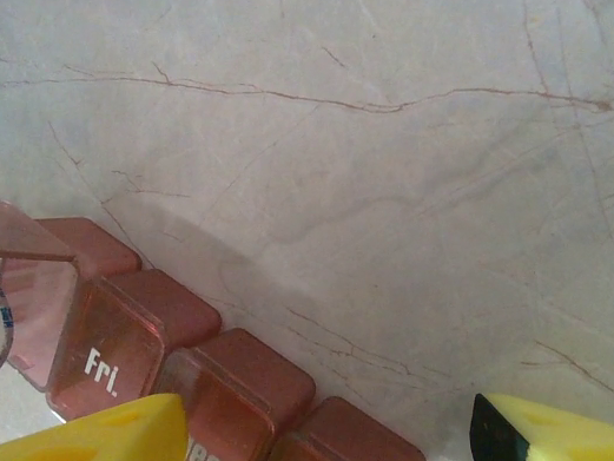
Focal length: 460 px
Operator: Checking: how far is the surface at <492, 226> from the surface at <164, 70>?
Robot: 8.7 centimetres.
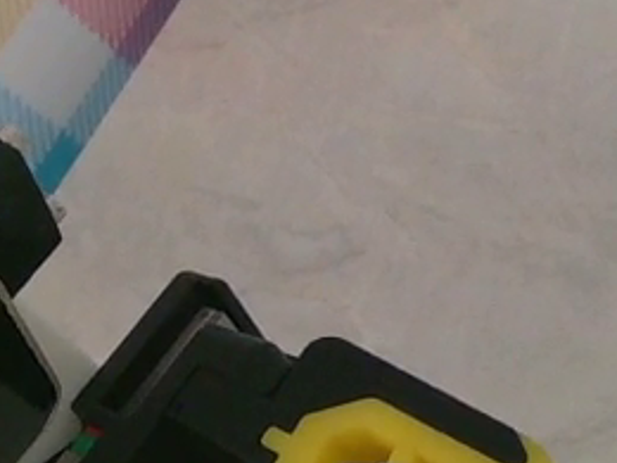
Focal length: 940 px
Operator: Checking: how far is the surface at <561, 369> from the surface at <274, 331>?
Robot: 17.9 centimetres.
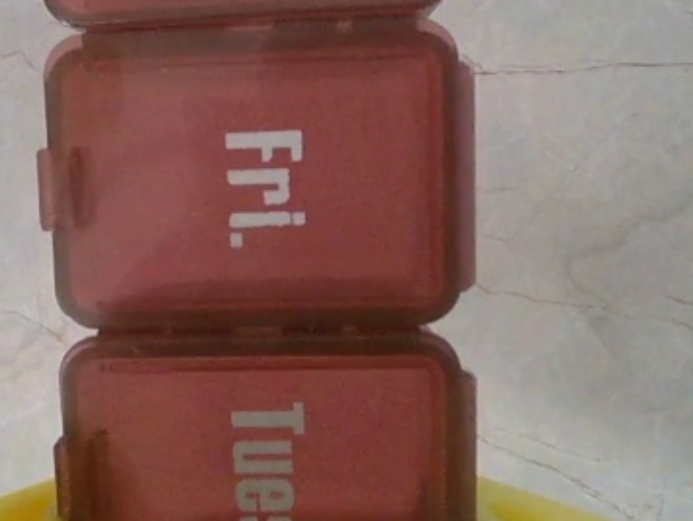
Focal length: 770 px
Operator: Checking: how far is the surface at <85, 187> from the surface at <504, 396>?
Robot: 12.3 centimetres.
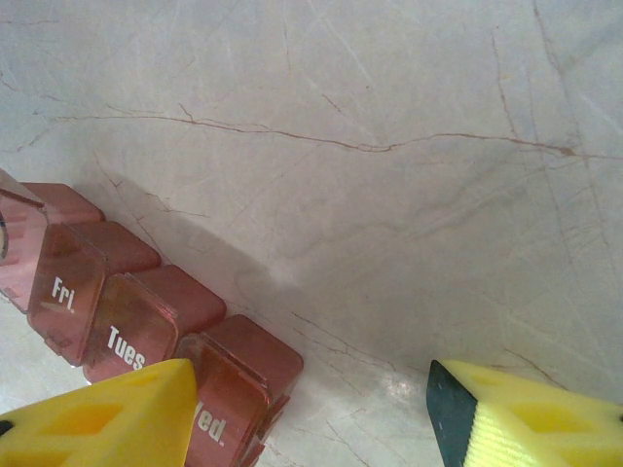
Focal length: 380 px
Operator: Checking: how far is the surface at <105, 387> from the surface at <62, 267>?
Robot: 5.3 centimetres.
